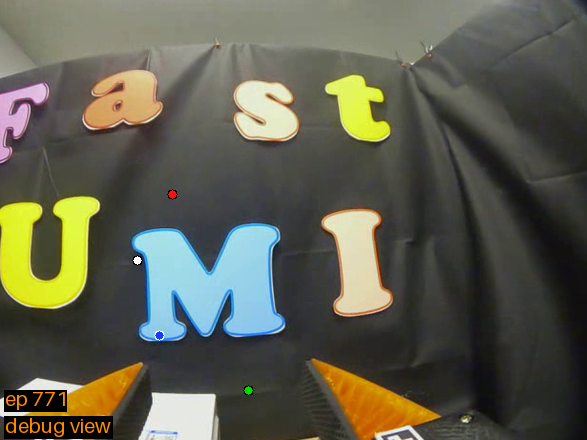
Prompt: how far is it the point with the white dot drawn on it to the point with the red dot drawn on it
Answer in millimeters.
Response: Approx. 201 millimeters.

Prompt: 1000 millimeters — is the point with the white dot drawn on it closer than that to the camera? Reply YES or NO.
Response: YES.

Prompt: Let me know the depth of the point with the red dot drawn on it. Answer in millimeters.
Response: Approx. 700 millimeters.

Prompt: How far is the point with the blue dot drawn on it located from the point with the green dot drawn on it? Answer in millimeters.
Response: Approx. 271 millimeters.

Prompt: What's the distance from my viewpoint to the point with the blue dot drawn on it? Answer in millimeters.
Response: Approx. 620 millimeters.

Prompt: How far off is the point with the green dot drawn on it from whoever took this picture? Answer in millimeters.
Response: Approx. 642 millimeters.

